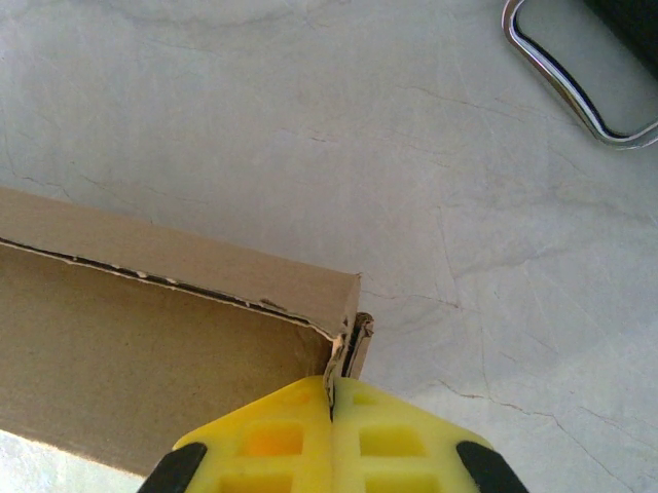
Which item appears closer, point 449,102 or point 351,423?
point 351,423

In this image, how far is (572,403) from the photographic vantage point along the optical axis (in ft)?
0.746

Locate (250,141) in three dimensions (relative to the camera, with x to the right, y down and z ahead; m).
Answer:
(-0.045, -0.065, 0.244)

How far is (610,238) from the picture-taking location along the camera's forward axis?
22.0 centimetres

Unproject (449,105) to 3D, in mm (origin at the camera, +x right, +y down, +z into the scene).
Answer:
(71, -81, 228)

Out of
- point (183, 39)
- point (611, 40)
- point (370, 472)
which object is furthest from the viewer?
point (183, 39)

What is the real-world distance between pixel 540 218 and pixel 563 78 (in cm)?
7.4

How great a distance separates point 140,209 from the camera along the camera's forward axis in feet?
0.841

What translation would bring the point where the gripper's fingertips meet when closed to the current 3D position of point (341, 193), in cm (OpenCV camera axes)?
(0.9, -6.7, 14.6)

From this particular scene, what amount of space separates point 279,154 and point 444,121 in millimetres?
98

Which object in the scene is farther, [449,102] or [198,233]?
[198,233]

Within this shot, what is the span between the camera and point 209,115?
0.247m

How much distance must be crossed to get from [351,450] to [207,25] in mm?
258

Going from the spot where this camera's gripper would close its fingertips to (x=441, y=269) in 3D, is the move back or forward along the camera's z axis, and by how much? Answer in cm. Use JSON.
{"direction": "forward", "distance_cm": 14.0}

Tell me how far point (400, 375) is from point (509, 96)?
0.171 meters

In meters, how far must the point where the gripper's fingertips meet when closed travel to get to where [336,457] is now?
0.032

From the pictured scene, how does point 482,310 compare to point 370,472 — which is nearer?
point 370,472

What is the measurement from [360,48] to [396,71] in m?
0.025

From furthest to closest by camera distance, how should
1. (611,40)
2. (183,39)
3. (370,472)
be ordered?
(183,39) > (611,40) > (370,472)

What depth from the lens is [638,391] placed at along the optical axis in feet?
0.729

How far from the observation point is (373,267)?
0.238 meters

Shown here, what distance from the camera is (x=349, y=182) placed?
0.780ft

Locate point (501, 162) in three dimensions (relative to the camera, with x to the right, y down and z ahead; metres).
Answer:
(0.099, -0.048, 0.226)

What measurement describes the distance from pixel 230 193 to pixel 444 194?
0.127 m

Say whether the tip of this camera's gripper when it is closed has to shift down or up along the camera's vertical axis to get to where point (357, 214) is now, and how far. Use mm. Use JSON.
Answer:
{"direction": "up", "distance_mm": 55}

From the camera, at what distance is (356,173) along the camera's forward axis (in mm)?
237

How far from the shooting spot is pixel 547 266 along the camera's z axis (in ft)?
0.739
